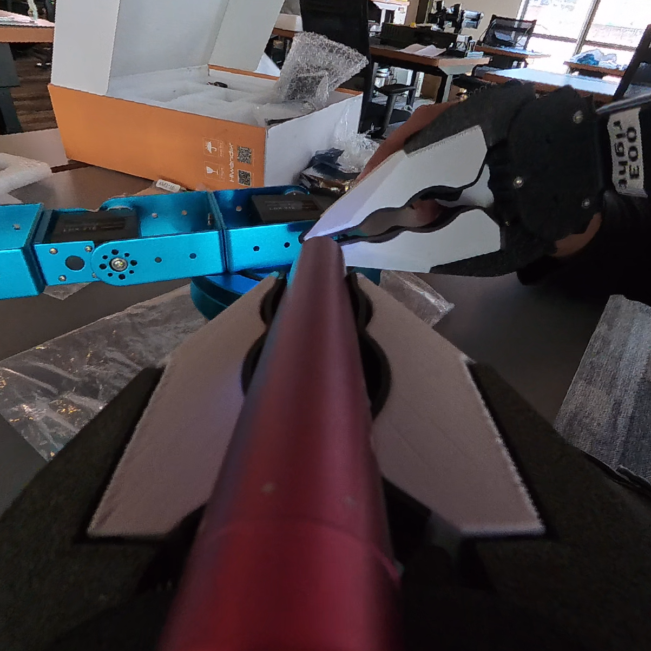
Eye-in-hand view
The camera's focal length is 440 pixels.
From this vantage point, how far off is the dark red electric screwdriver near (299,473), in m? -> about 0.054 m
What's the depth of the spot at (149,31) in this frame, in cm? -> about 58.0 cm
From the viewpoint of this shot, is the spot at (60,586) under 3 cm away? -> no
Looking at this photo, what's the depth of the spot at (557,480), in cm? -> about 7.1 cm
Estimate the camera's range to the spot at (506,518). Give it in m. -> about 0.065 m
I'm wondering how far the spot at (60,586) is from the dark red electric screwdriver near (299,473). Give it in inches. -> about 1.4 in
